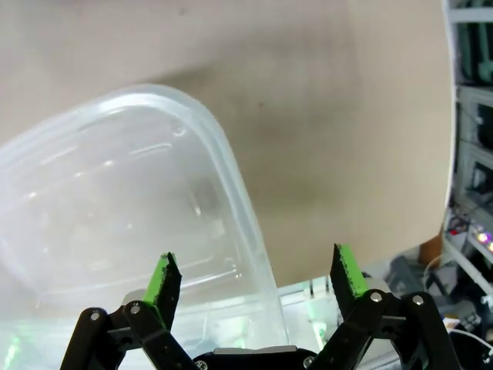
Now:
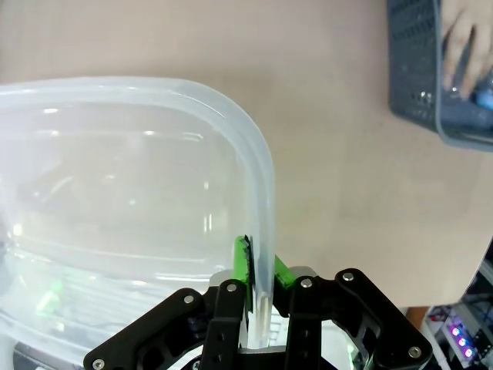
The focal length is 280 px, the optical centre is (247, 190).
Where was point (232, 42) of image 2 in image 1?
out of view
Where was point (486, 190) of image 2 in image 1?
[387, 17]
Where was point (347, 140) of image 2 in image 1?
[37, 69]
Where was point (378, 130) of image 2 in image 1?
[71, 25]
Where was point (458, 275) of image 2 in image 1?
[414, 196]
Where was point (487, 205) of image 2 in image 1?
[407, 46]
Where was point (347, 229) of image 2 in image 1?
[113, 193]
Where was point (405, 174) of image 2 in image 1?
[154, 58]
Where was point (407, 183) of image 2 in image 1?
[167, 71]
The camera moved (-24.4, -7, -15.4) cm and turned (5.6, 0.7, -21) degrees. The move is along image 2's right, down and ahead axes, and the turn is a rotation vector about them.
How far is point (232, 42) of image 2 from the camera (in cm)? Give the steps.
Same point in image 1: out of view, so can't triangulate
Depth: about 28.8 cm
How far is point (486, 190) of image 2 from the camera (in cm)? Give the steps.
Same point in image 1: (387, 17)
Lens distortion: too large to triangulate
Depth: about 33.2 cm
